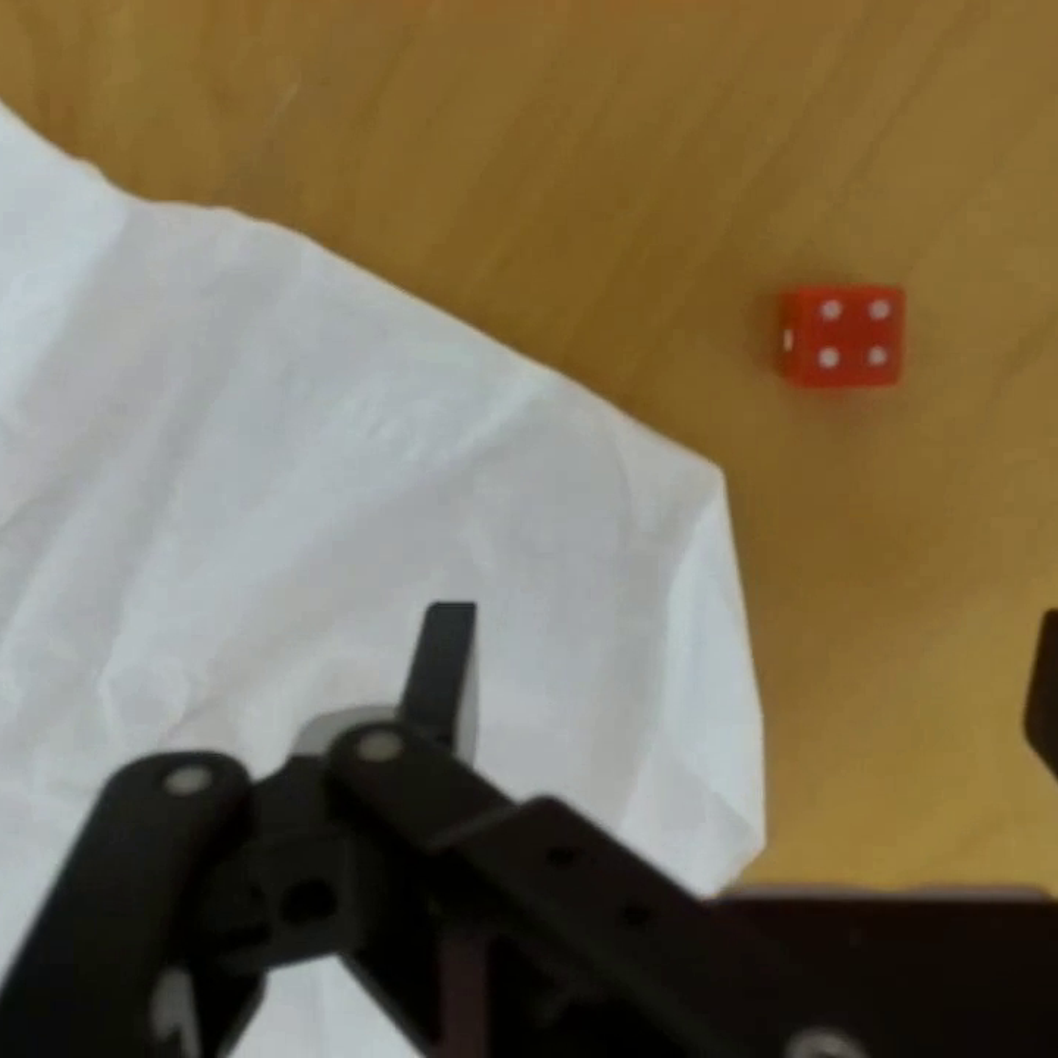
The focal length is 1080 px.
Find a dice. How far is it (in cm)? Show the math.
Position in the image: (841, 338)
Opposite edges: (779, 337), (902, 337)
Size in the image = 902 - 779 = 123 px
Actual size ≈ 1.8 cm
Depth = focal length * actual size / size in the image = 1080 * 1.8 / 123 = 15.8 cm
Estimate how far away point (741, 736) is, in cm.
17.5
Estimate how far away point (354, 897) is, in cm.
11.6
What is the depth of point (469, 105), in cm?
16.5
